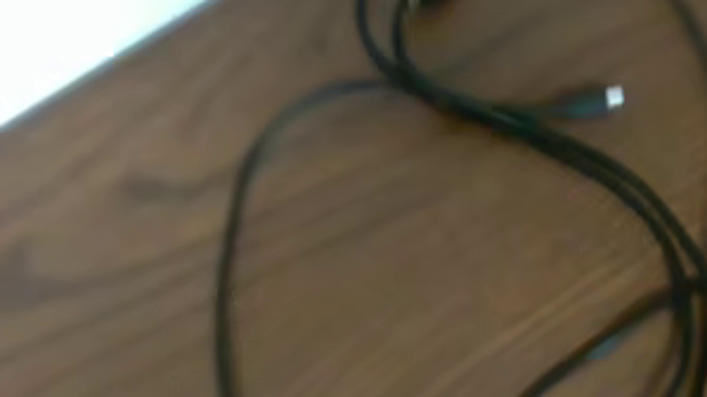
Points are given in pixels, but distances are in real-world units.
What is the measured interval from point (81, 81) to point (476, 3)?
21.0 cm

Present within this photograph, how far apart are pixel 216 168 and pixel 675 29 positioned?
0.232m

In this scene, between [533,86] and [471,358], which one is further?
[533,86]

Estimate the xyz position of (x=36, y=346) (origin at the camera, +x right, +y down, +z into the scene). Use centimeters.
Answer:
(-15.0, 7.1, 37.1)

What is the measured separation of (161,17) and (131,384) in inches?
7.38

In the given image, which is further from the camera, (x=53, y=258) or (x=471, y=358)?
(x=53, y=258)

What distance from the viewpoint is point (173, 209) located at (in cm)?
38.2

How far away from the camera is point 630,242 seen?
329mm

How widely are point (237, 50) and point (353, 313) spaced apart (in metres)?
0.155

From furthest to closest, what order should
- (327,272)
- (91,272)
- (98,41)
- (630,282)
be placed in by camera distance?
(98,41) → (91,272) → (327,272) → (630,282)

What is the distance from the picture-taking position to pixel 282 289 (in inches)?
13.98

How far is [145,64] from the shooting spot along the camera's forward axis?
41.7 cm

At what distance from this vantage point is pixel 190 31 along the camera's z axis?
41.9cm

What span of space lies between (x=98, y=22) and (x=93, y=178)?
77mm

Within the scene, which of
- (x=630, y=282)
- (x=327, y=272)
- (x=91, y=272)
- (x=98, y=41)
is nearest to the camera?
(x=630, y=282)

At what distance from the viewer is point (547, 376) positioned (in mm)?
315

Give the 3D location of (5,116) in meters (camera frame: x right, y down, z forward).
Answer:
(-0.177, -0.041, 0.411)

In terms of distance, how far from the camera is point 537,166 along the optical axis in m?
0.351

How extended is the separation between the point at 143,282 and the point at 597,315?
0.690 ft

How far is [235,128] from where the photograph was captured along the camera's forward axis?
0.391 metres

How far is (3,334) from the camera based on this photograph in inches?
14.82

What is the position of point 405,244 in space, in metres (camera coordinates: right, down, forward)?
(0.024, 0.021, 0.351)

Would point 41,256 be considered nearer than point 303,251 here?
No
